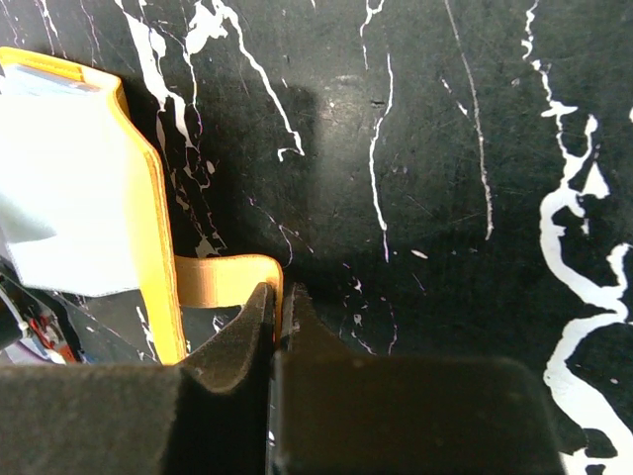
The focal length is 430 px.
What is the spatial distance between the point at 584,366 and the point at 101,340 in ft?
1.072

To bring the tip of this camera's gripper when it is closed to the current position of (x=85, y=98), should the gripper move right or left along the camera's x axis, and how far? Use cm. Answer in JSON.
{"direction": "left", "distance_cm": 7.3}

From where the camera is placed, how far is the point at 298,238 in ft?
0.462

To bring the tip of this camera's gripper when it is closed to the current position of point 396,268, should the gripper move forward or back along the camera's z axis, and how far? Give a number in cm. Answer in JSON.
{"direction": "back", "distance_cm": 2.7}

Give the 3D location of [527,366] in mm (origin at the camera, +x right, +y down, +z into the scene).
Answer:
(54, 33, 110)

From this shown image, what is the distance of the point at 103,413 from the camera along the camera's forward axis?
3.0 centimetres

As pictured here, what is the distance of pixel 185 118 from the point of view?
148mm

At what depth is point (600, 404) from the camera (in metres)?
0.103

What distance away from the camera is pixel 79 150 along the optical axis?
0.167 metres

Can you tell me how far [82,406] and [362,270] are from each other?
10.4 centimetres

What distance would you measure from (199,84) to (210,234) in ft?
0.191

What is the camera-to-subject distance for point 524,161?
0.090 metres

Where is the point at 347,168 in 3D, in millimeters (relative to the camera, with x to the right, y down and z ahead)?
(8, -19, 117)

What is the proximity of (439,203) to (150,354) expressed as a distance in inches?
9.09

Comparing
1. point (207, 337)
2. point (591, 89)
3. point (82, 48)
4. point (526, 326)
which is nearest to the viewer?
point (591, 89)

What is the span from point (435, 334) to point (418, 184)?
0.046 m

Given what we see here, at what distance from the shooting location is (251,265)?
155mm

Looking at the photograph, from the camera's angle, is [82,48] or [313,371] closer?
[313,371]

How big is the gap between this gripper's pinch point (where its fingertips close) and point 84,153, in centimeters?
9.8

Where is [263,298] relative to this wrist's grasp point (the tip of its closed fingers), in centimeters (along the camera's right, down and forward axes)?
(-0.3, -0.2, -2.6)

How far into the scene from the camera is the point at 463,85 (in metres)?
0.090

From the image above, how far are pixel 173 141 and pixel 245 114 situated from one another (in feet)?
0.137

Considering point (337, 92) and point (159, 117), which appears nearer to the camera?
point (337, 92)

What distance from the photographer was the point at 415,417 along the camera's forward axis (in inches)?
1.22

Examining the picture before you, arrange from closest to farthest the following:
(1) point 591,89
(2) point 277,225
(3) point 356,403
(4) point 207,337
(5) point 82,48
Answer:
(3) point 356,403, (1) point 591,89, (2) point 277,225, (5) point 82,48, (4) point 207,337

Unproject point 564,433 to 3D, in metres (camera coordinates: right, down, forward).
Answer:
(0.065, 0.051, 0.113)

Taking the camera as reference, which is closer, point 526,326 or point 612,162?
point 612,162
